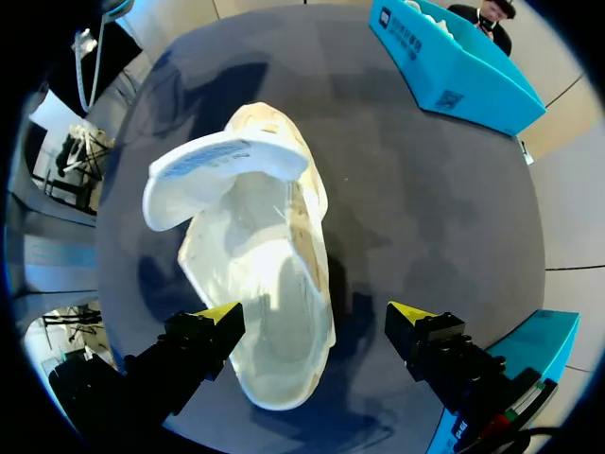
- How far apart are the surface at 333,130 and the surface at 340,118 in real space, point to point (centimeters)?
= 2.4
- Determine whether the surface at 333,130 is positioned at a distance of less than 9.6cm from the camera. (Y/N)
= N
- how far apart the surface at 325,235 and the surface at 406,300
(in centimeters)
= 12.3
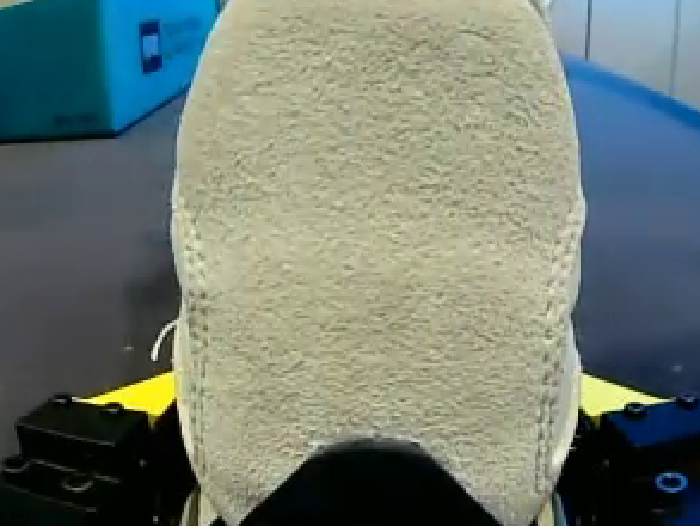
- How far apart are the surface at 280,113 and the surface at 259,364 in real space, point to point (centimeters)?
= 4.3
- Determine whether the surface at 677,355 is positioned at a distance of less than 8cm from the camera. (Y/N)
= N
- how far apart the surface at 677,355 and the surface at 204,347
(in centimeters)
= 16.5
